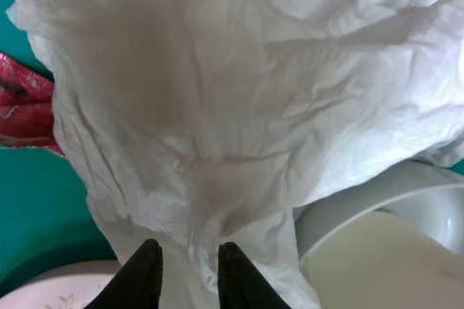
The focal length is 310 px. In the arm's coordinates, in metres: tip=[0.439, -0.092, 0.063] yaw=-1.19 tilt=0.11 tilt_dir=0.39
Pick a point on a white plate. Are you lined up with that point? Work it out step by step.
White plate: pixel (61, 292)
Spot straight below the gripper: (189, 186)
Offset right in the image ≈ -0.074 m
Offset up in the image ≈ -0.078 m
Image right, in the arm's axes = (cos(yaw), sin(yaw)) = (cos(-1.19), sin(-1.19)) = (0.372, -0.928)
Image up, in the arm's axes = (-sin(yaw), cos(yaw)) = (0.928, 0.372)
Move = offset right × image right + offset up × image up = -0.074 × (0.372, -0.928) + (-0.078) × (0.928, 0.372) = (-0.100, 0.040) m
New position = tip + move = (0.439, -0.092) + (-0.100, 0.040) = (0.339, -0.052) m
Length of the move = √((-0.100)² + 0.040²) = 0.108 m
Lined up (within 0.02 m)? 0.108 ≥ 0.02, so no
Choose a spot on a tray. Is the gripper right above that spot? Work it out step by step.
Tray: pixel (22, 230)
Spot straight below the gripper: (189, 186)
Offset right in the image ≈ -0.091 m
Offset up in the image ≈ -0.039 m
Image right, in the arm's axes = (cos(yaw), sin(yaw)) = (cos(-1.19), sin(-1.19)) = (0.372, -0.928)
Image up, in the arm's axes = (-sin(yaw), cos(yaw)) = (0.928, 0.372)
Move = offset right × image right + offset up × image up = -0.091 × (0.372, -0.928) + (-0.039) × (0.928, 0.372) = (-0.070, 0.070) m
New position = tip + move = (0.439, -0.092) + (-0.070, 0.070) = (0.369, -0.022) m
Length of the move = √((-0.070)² + 0.070²) = 0.099 m
Lined up (within 0.02 m)? 0.099 ≥ 0.02, so no
